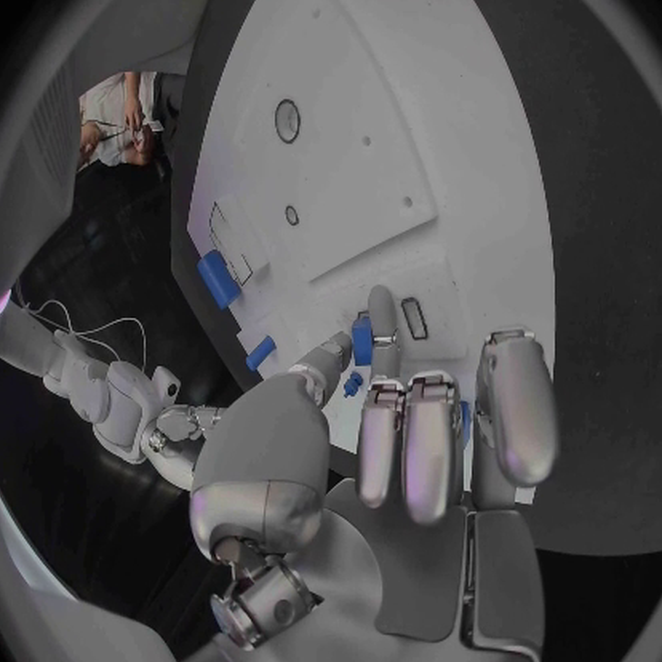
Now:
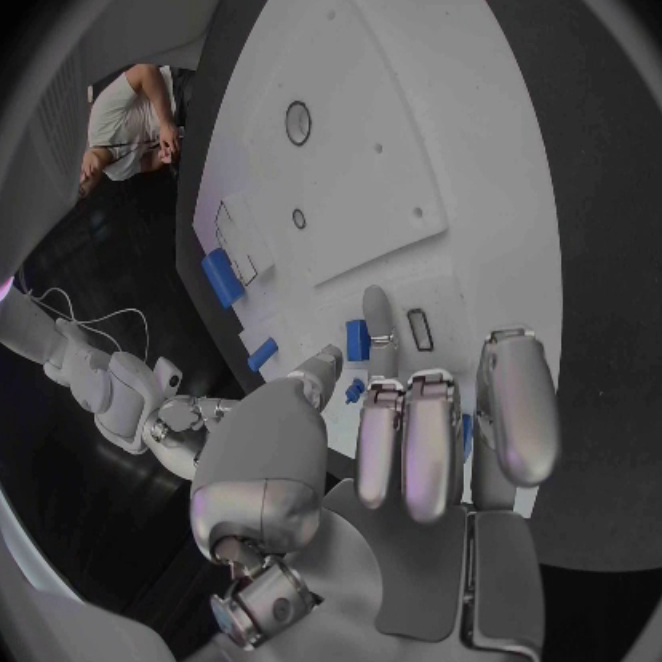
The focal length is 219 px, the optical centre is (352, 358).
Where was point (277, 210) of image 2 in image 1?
[270, 208]
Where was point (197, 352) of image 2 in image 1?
[196, 356]
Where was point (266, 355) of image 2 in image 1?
[264, 354]
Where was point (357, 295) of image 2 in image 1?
[352, 288]
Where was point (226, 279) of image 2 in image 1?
[222, 280]
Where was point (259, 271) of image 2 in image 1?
[255, 269]
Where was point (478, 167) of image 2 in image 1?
[466, 154]
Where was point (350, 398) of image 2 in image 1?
[349, 392]
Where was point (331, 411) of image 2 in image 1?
[332, 407]
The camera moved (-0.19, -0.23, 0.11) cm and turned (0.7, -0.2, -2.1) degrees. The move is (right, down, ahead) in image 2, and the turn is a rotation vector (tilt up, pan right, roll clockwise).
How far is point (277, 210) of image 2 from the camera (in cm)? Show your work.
Match in image 1: (270, 208)
Lens distortion: too large to triangulate
Depth by eye ≈ 13.5 cm
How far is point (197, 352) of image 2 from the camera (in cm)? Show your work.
Match in image 1: (196, 356)
Lens distortion: too large to triangulate
Depth by eye ≈ 84.9 cm
